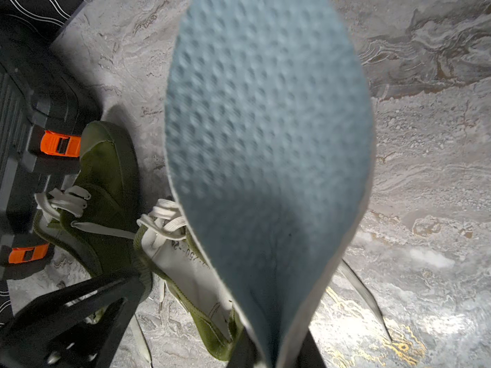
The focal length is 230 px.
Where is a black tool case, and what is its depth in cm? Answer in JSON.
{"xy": [27, 107], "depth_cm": 33.3}
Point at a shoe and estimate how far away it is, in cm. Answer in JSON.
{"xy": [166, 248], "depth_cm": 28.2}
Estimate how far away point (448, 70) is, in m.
0.20
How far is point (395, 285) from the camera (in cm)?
22.1
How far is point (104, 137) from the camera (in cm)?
33.1
